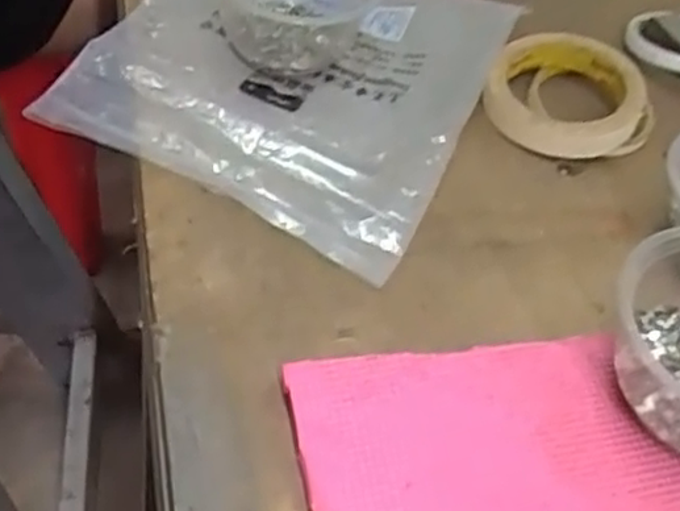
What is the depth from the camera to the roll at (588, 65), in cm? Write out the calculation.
Edges: (482, 97), (649, 98)
Real size across the line of sight ≈ 11.1 cm
Size in pixels = sqrt((649 - 482)^2 + (98 - 97)^2) = 167 px
Focal length ≈ 860 px
Depth = focal length * real size / size in pixels = 860 * 11.1 / 167 = 57.2 cm
